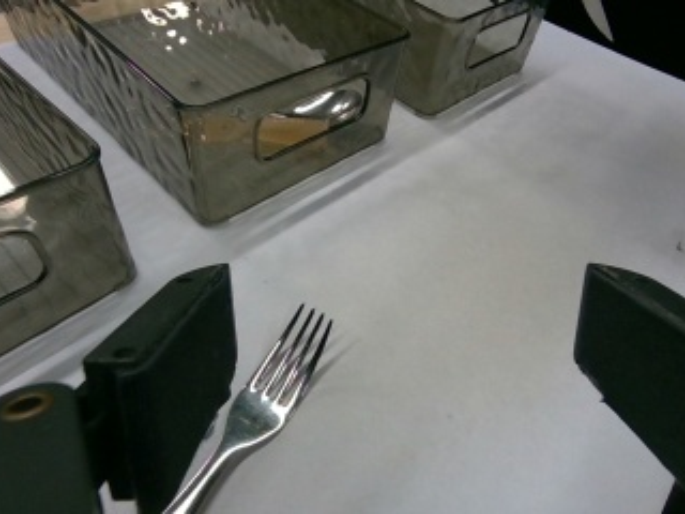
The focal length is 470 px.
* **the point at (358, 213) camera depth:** 28 centimeters
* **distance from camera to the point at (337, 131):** 29 centimeters
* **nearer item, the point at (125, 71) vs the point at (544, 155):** The point at (125, 71)
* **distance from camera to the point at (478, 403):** 21 centimeters
